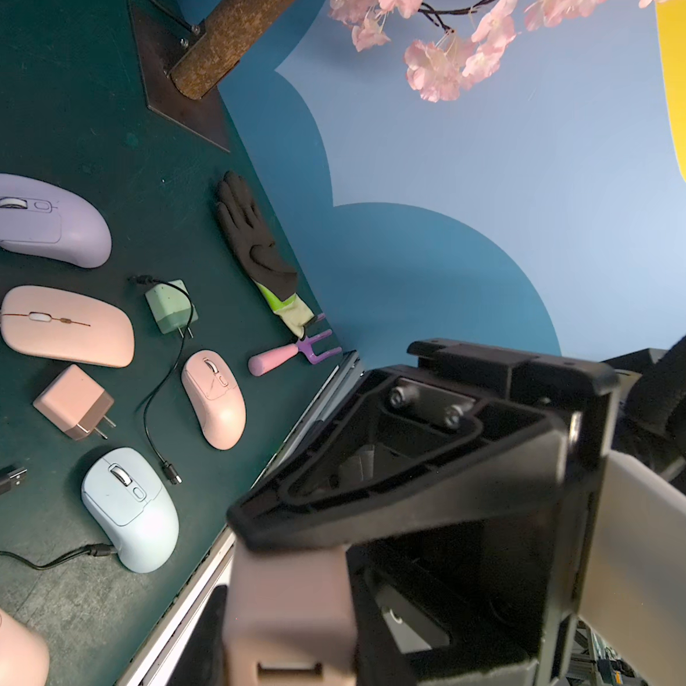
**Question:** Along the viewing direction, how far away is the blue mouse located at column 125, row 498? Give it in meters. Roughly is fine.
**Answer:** 0.32 meters

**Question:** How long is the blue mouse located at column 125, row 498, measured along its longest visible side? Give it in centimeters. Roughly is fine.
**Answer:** 10 centimeters

